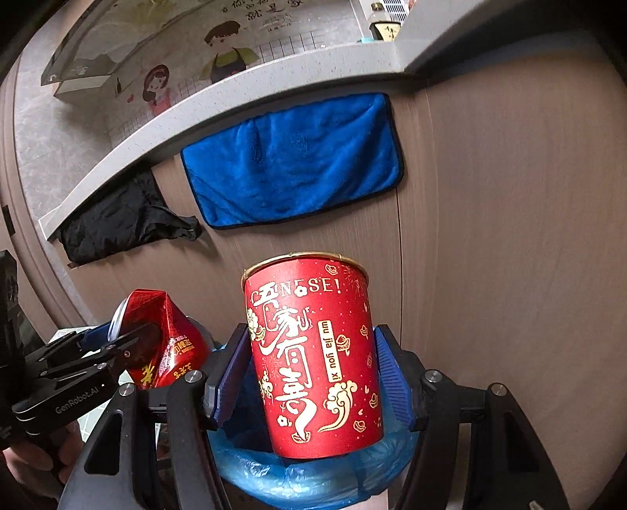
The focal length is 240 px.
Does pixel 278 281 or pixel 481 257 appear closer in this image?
pixel 278 281

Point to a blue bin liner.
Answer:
[314, 471]

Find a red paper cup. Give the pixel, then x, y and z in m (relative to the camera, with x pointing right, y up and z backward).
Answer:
[314, 353], at (0.001, -0.032, -0.085)

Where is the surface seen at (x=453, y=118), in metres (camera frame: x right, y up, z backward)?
(0.140, 0.146, -0.176)

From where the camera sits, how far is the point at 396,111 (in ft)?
0.912

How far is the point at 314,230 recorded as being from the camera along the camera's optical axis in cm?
40.3

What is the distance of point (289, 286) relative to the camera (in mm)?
96

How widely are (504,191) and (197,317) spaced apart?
0.664 m

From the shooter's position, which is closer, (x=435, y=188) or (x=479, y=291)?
(x=479, y=291)

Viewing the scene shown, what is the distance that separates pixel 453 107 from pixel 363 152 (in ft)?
0.523

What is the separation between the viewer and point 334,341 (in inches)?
3.47

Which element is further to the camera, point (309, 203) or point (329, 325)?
point (309, 203)

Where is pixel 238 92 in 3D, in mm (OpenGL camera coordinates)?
(-106, 253, -273)

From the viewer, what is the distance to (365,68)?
0.236 meters

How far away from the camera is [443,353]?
330 millimetres

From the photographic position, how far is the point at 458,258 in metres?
0.248

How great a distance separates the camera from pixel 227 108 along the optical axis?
0.288m

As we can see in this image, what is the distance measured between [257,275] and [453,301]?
10.85 inches

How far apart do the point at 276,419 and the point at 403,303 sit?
16.96 inches
